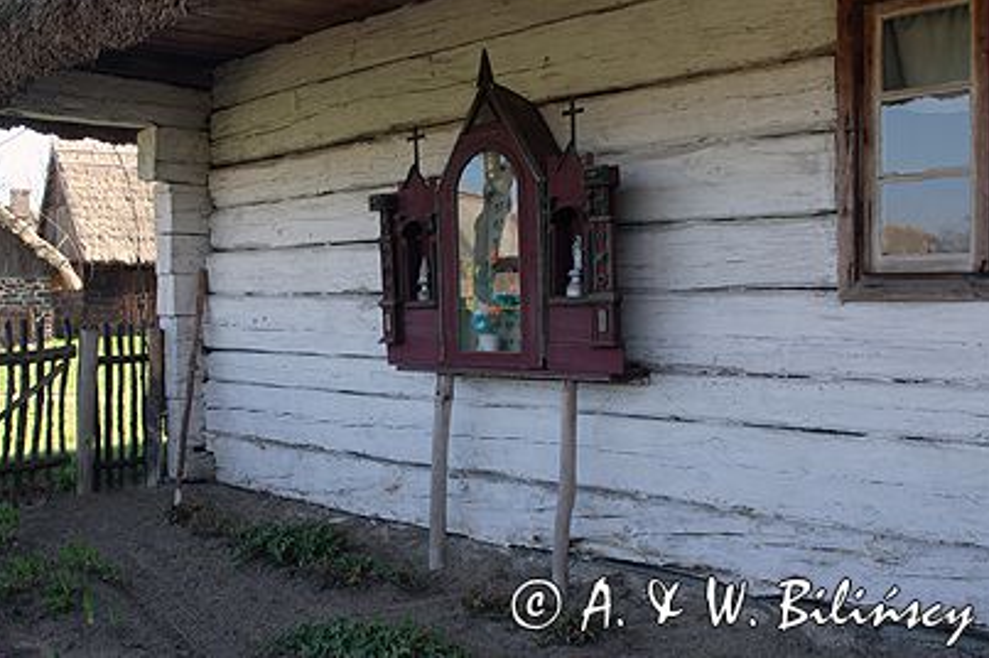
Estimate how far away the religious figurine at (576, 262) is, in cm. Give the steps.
Endpoints: (578, 234), (573, 298)
True size ≈ 23.5 cm
Size in pixels = √((578 - 573)² + (298 - 234)²) = 64 px
Focal length ≈ 1040 px
Depth = focal length · true size / size in pixels = 1040 · 23.5 / 64 = 381.9 cm
